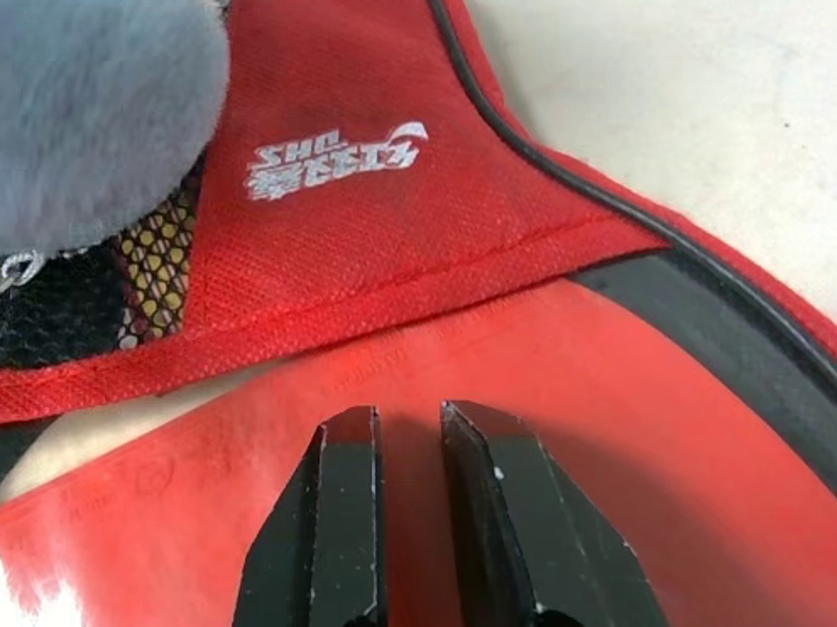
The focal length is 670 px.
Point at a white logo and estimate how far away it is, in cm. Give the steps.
Position in the image: (289, 168)
Edges: (247, 178), (427, 135)
Size in the image = sqrt((427 - 247)**2 + (178 - 135)**2) = 185 px
Real size ~ 3.7 cm
Depth = focal length * real size / size in the image = 670 * 3.7 / 185 = 13.4 cm
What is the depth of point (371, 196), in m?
0.127
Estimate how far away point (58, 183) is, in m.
0.103
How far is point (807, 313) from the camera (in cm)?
10.4
